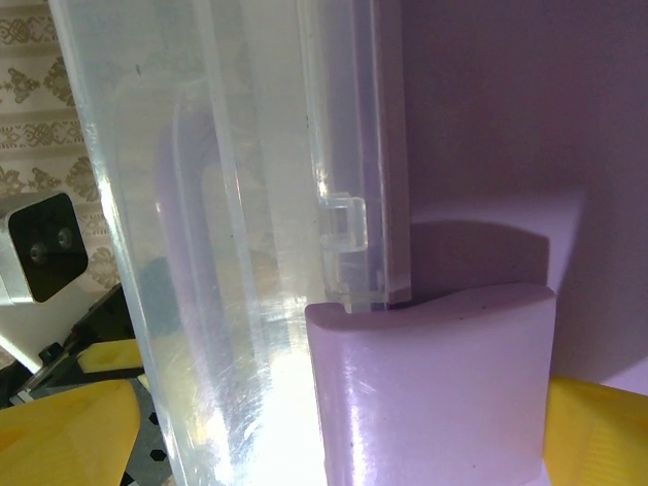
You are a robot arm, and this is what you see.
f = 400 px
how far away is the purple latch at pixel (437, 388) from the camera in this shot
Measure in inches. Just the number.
3.6

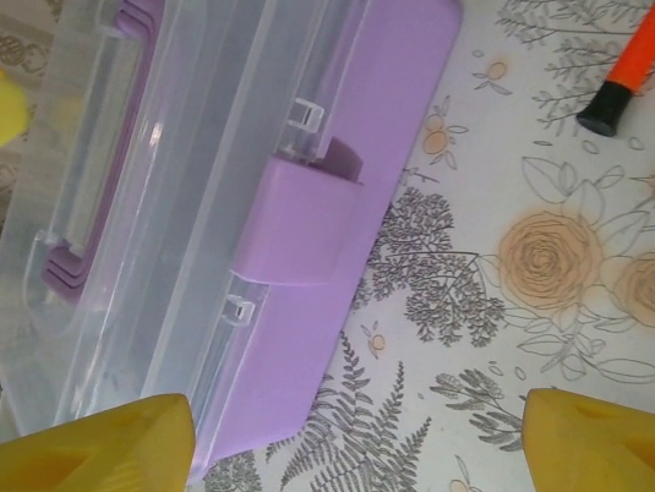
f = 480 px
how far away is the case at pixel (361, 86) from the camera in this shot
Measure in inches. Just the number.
7.5

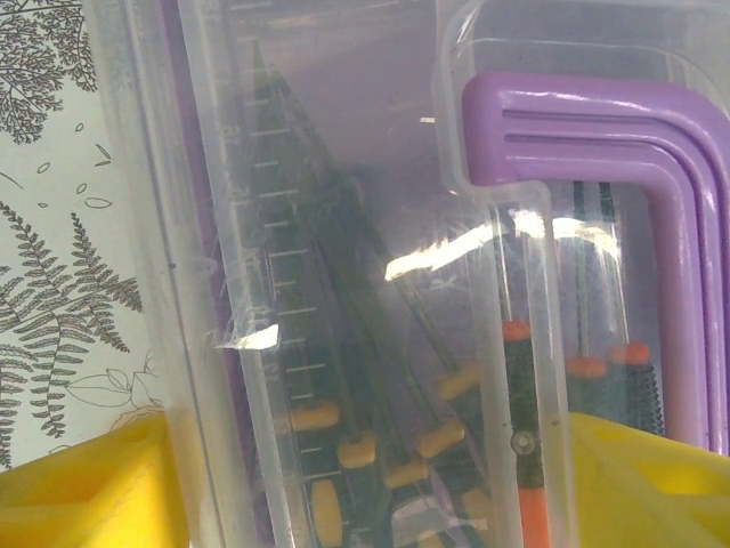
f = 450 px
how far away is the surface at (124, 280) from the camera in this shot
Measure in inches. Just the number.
7.3

